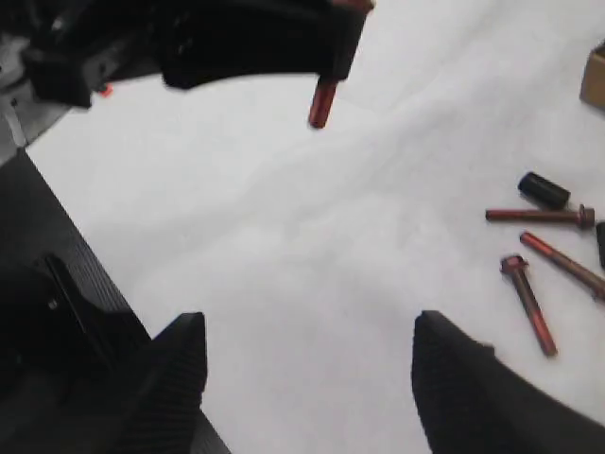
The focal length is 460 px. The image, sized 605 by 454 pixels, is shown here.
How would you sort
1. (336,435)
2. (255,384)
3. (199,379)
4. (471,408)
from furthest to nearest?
(255,384) → (336,435) → (199,379) → (471,408)

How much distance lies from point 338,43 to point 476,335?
242mm

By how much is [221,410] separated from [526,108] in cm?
36.4

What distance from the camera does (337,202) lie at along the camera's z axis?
0.429 metres

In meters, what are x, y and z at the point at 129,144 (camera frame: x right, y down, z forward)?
(-0.220, -0.077, 0.572)

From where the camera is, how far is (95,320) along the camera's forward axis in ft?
1.473

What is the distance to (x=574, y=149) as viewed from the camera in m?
0.378

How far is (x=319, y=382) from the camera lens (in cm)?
35.3

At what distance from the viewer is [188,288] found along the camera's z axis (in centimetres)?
43.6

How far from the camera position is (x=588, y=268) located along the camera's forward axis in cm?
33.0

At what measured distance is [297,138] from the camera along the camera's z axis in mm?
486

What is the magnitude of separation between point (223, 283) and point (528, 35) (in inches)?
14.87

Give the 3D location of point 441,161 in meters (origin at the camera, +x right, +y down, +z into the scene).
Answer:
(0.121, -0.040, 0.414)

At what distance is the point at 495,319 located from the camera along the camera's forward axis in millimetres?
334

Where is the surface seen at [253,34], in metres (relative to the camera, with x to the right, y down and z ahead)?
(-0.020, -0.065, 0.175)

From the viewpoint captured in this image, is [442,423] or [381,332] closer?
[442,423]

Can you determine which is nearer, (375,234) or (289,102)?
(375,234)

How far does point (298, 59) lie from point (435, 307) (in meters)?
0.239

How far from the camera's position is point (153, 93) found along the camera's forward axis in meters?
0.608

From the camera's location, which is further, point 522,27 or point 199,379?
point 522,27

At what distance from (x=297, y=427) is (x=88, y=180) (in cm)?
39.2

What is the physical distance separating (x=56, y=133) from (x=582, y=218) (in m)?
0.629

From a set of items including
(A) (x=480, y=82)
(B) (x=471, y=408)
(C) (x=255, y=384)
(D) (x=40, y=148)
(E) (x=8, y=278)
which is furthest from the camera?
(D) (x=40, y=148)
